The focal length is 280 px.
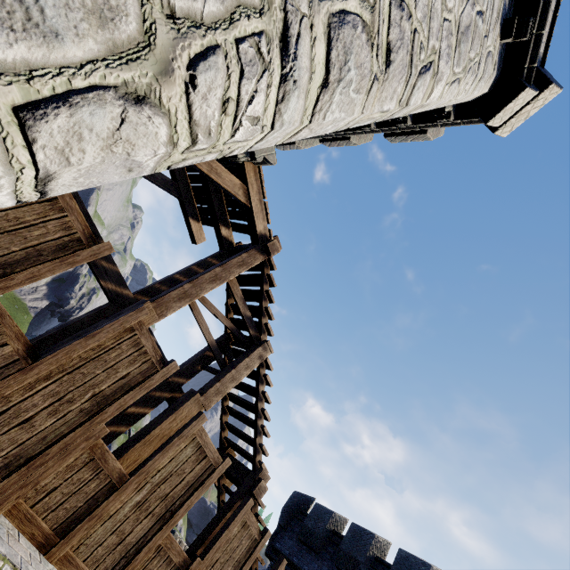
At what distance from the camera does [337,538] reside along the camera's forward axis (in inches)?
546

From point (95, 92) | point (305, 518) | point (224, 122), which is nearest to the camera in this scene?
point (95, 92)

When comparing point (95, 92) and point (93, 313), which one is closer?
point (95, 92)

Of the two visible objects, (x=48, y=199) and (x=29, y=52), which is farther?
(x=48, y=199)

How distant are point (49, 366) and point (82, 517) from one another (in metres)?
1.97

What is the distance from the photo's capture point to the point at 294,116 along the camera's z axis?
6.28 ft

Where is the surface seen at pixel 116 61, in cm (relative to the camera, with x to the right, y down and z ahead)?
(-62, -82, 104)

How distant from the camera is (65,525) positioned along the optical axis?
3.38 m

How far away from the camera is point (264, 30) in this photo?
1.48 metres

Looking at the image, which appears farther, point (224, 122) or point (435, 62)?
point (435, 62)

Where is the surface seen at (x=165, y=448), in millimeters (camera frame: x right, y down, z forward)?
(-1745, 2381, 4152)

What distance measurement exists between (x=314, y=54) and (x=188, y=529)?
95.8m

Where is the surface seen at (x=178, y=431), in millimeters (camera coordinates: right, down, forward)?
(-1634, 2249, 4375)

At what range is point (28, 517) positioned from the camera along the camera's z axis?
3139 mm

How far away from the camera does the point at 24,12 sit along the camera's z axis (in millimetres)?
848

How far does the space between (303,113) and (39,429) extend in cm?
420

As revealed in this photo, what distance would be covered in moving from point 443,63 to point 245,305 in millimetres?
5025

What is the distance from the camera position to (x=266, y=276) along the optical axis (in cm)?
659

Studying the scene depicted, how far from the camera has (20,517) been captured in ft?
10.2

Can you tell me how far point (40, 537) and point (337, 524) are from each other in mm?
15751

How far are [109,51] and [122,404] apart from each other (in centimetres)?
393

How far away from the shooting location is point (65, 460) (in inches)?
131

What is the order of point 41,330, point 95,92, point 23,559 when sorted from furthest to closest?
1. point 41,330
2. point 23,559
3. point 95,92
